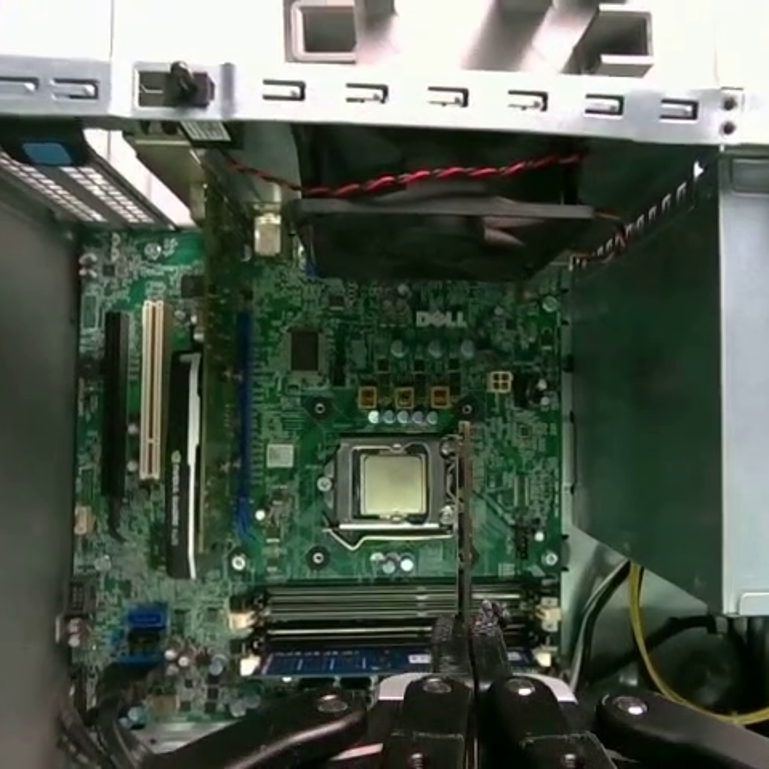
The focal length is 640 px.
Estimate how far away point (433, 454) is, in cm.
32.2
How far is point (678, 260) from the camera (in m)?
0.220
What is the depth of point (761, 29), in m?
0.362
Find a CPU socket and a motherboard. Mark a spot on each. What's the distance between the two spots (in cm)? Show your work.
CPU socket: at (394, 481), depth ≈ 31.9 cm
Motherboard: at (281, 417), depth ≈ 32.1 cm
Difference across the image ≈ 6.6 cm
Depth difference = 32.1 − 31.9 = 0.2 cm
Distance = √(difference across the image² + depth difference²) = √(6.6² + 0.2²) = 6.6 cm
